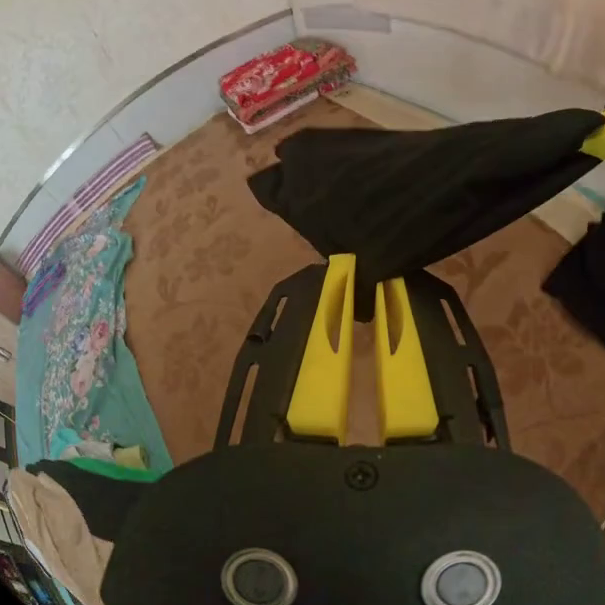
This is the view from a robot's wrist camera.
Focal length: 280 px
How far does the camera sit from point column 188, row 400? Around 719 mm.
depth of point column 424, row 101 Depth: 872 mm.
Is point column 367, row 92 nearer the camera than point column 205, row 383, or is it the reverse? Point column 205, row 383 is closer.
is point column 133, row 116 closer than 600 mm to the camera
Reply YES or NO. NO
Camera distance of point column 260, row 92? Point column 260, row 92 sits about 1106 mm away.
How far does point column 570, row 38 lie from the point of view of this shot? It's 239 mm away.
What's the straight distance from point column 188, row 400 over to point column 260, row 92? I'd say 1287 mm.
